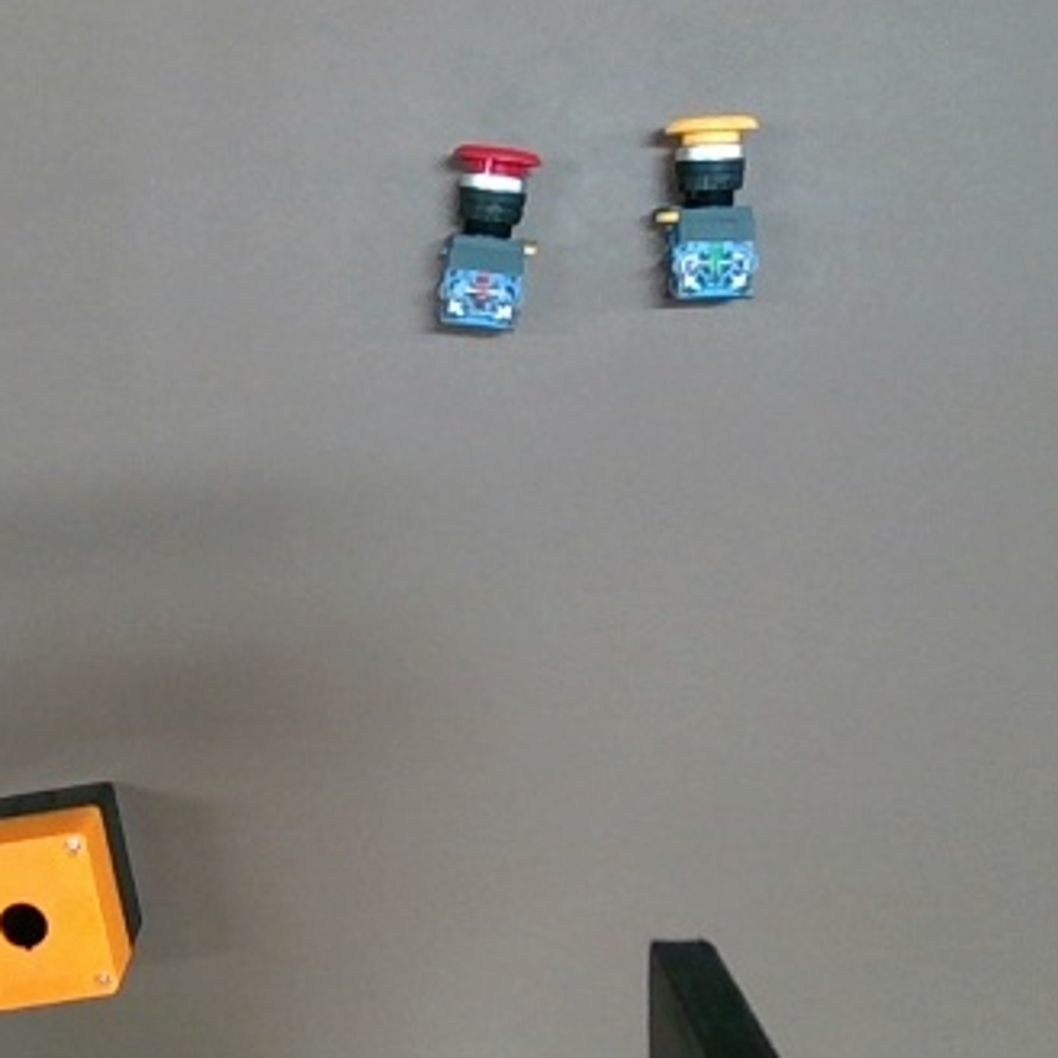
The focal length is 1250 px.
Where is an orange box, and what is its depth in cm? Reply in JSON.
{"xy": [30, 879], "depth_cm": 54.7}
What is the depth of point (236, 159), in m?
0.556
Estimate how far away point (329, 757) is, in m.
0.602
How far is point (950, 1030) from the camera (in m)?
0.622
